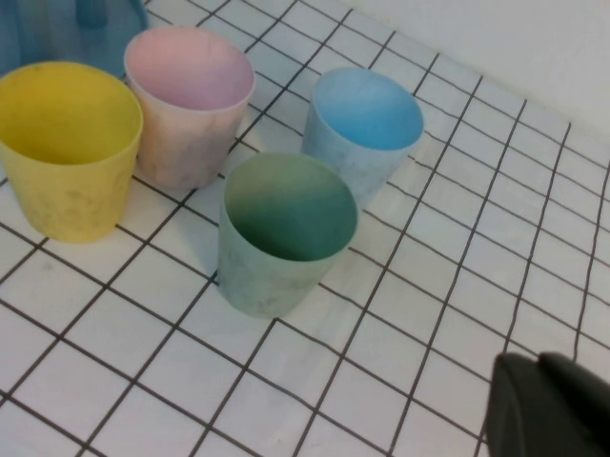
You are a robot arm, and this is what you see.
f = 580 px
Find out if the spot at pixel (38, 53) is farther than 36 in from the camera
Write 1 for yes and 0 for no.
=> 0
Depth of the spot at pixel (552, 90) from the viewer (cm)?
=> 56.7 cm
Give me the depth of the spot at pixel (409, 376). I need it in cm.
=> 36.7 cm
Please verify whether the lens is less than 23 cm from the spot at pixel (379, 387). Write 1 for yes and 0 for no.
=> 0
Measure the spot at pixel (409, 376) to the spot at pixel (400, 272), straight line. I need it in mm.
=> 78 mm
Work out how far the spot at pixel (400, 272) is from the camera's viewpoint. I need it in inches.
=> 16.2 in
